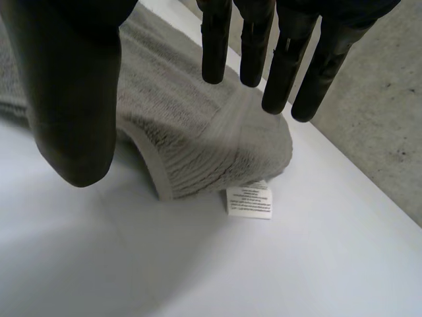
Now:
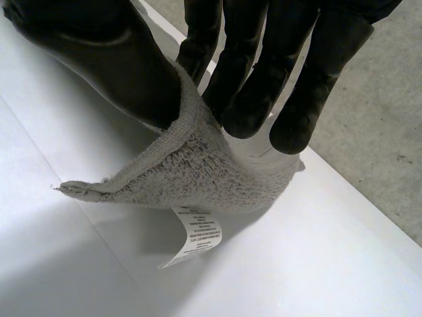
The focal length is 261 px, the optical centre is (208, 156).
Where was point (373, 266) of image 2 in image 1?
out of view
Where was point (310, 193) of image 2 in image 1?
[410, 273]
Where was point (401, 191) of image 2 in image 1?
out of view
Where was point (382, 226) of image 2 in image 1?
out of view
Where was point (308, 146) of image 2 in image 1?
[393, 202]
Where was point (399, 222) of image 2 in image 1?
out of view
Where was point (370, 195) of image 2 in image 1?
out of view
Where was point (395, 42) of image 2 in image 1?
out of view
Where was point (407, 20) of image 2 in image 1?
out of view
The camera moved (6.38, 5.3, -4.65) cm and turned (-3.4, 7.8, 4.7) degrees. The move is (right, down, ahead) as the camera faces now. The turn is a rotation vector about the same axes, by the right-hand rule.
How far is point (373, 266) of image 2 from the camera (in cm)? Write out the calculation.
In image 1: out of view, so can't triangulate
Depth by eye ≈ 37.7 cm
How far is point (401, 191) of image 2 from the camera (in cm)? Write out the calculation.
In image 1: out of view, so can't triangulate
Depth by eye ≈ 52.7 cm
